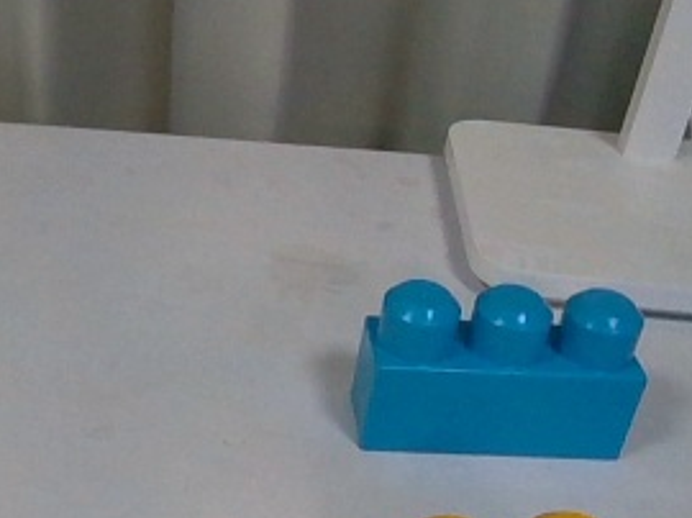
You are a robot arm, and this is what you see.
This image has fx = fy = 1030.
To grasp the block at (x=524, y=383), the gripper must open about 0.063 meters.
